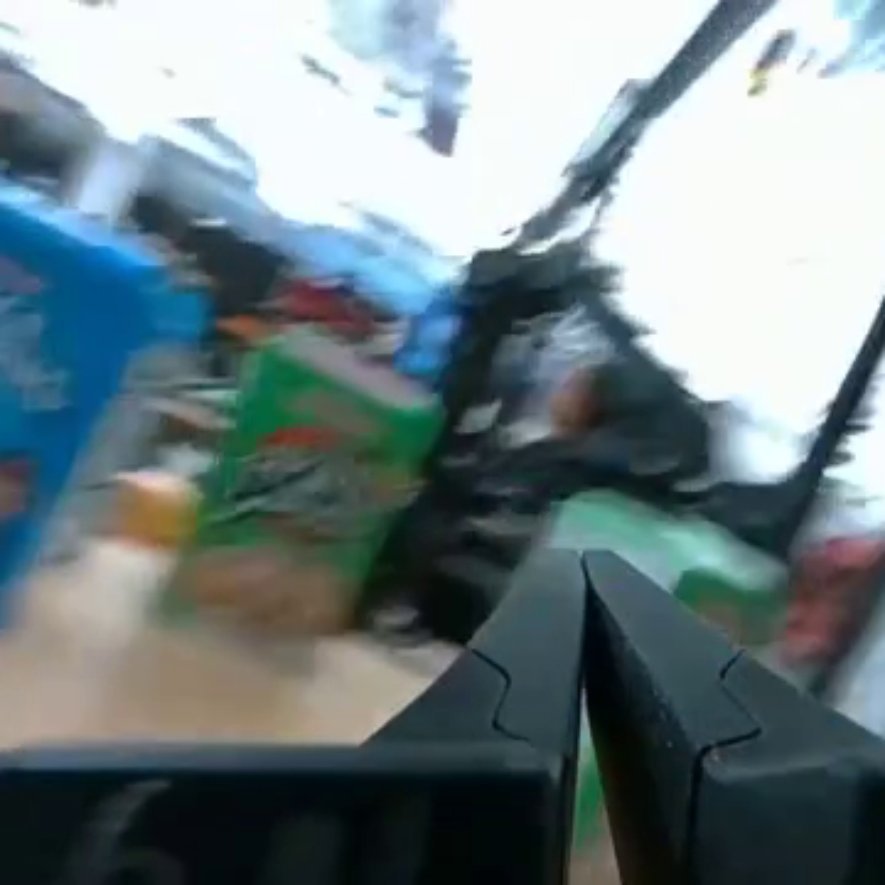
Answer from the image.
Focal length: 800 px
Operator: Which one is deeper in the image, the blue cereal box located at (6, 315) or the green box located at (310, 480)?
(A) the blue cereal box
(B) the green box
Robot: B
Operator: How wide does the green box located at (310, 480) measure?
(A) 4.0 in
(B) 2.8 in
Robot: B
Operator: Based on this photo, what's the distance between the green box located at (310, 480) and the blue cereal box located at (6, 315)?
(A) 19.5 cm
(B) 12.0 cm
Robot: B
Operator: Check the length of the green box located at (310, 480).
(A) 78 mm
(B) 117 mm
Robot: B
